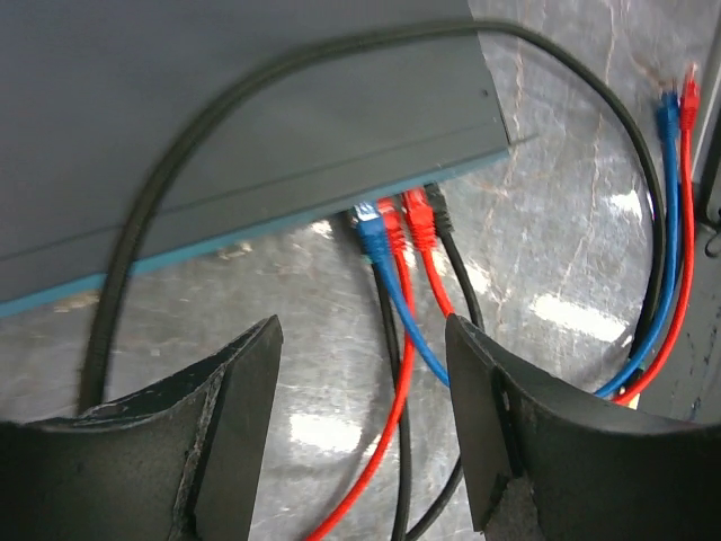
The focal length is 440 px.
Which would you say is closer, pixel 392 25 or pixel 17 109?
pixel 17 109

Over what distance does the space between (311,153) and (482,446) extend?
0.482 feet

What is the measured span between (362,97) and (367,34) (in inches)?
1.20

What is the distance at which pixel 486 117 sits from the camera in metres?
0.229

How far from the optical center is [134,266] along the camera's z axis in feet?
0.595

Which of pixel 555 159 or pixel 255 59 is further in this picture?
pixel 555 159

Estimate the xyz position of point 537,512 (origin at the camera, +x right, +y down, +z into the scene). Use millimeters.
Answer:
(28, 39, 71)

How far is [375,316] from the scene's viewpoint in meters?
0.258

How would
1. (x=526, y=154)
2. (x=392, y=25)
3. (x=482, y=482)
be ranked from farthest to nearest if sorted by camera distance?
(x=526, y=154) → (x=392, y=25) → (x=482, y=482)

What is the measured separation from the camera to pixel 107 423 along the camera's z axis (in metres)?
0.064

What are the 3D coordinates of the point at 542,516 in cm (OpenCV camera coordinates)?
(2.8, 3.9, 7.1)

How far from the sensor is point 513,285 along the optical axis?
286 millimetres

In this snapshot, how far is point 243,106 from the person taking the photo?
193mm

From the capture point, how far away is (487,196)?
280 mm

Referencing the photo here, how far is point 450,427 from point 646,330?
0.547 ft

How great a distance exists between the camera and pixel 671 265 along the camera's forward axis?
1.051 ft

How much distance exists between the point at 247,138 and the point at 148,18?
62mm
